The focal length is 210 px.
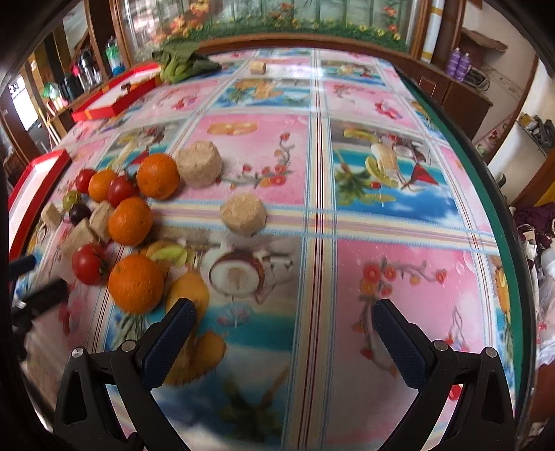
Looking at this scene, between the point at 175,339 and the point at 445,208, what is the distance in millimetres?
216

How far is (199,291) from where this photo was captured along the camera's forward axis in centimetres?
11.6

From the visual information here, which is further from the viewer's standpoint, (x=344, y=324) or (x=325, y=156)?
(x=325, y=156)

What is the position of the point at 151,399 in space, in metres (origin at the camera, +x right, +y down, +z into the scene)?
(-0.037, 0.045, 0.039)

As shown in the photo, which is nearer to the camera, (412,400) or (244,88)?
(412,400)

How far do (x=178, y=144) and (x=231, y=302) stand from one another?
0.565 ft

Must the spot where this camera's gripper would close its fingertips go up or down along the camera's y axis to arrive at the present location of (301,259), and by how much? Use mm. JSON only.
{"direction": "up", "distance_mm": 24}

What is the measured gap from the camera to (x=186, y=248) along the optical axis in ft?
0.427

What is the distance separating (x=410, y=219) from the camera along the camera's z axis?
14.1 cm

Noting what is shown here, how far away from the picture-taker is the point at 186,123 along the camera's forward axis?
207 mm

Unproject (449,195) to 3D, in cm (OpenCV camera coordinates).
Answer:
(15.9, -4.1, 15.5)

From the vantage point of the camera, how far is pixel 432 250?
12.8cm

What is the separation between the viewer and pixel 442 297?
0.111 metres

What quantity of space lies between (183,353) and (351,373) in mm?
93

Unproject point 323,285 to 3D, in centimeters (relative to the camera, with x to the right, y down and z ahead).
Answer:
(2.3, 2.7, 11.9)

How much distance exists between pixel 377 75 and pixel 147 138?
431 millimetres

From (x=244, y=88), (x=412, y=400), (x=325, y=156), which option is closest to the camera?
(x=412, y=400)

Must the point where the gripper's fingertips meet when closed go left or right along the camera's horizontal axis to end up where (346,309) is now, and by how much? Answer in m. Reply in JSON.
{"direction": "right", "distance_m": 0.034}

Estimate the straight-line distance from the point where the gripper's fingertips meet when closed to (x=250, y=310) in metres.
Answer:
0.026

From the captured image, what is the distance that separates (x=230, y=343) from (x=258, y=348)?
1.6 centimetres

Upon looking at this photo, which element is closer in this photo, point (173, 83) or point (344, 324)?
point (344, 324)

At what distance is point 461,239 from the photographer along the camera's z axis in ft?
0.433

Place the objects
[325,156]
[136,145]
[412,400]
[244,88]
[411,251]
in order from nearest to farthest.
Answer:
[412,400] < [411,251] < [325,156] < [136,145] < [244,88]

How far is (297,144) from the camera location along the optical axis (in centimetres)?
18.0

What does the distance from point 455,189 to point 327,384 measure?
208mm

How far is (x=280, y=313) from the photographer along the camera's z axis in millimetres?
111

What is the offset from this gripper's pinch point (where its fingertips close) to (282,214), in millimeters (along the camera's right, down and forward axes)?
(-2, -53, 14)
